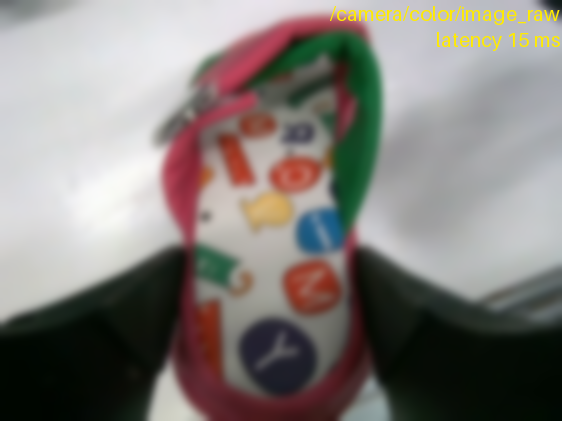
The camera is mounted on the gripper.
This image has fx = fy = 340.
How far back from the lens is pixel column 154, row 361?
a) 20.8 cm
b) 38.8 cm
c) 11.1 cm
c
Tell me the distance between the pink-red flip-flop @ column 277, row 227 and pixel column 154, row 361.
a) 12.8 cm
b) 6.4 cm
b
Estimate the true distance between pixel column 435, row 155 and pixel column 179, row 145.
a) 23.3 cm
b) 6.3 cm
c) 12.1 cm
a
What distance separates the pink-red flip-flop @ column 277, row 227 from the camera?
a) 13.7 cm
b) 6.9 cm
a
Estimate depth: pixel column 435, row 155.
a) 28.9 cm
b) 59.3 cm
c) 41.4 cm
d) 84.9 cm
a
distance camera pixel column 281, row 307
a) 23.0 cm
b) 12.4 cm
b
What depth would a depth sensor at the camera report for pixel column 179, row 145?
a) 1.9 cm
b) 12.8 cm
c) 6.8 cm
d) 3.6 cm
b
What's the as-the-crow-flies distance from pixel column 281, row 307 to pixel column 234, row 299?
1.8 cm
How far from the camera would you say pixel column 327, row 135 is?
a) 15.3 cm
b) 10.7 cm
a
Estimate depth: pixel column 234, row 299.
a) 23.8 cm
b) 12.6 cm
b
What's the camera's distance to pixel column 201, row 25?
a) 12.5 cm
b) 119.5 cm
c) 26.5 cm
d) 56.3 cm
c
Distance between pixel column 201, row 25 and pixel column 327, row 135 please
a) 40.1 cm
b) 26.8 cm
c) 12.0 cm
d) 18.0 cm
d
